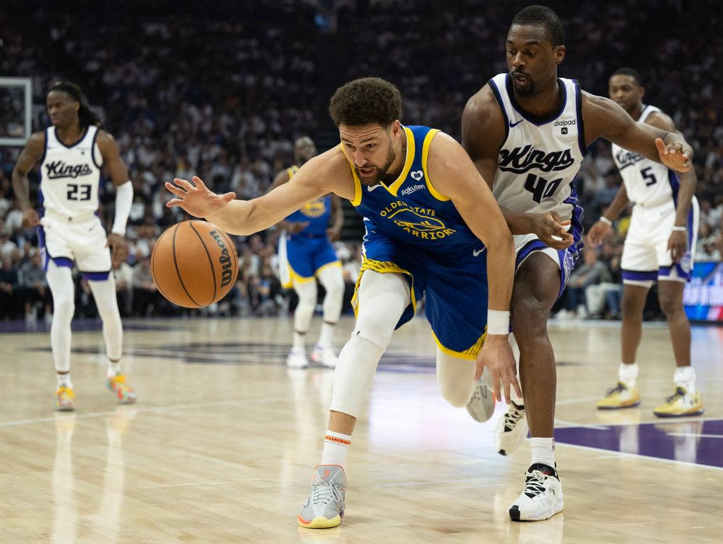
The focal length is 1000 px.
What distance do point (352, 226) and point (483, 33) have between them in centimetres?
675

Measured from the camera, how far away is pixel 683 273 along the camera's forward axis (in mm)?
6570

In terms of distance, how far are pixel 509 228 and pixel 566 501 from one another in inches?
43.5

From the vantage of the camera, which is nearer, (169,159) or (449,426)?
(449,426)

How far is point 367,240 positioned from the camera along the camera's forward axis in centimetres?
431

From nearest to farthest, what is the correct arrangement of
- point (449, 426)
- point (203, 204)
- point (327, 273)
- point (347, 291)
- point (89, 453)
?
point (203, 204) < point (89, 453) < point (449, 426) < point (327, 273) < point (347, 291)

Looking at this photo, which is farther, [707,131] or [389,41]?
[389,41]

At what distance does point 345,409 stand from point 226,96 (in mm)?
20176

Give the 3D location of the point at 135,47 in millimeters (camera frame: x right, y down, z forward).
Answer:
(-5219, -5183, 23141)

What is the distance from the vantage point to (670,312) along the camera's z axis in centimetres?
665

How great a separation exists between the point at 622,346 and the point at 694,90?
1690cm

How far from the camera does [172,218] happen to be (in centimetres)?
1864

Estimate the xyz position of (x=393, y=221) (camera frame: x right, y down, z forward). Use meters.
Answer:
(0.13, -0.20, 4.00)

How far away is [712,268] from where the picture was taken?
49.2 ft

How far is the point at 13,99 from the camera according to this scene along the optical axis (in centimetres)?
1509

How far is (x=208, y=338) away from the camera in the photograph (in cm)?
1298

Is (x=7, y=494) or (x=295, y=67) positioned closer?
(x=7, y=494)

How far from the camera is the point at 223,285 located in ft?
14.3

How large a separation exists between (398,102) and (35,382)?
5516 mm

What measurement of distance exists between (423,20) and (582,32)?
4.05 meters

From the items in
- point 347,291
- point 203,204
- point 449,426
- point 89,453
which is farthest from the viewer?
point 347,291

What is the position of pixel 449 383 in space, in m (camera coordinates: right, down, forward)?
(0.40, 0.51, 4.57)

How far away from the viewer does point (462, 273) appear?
4.30 meters
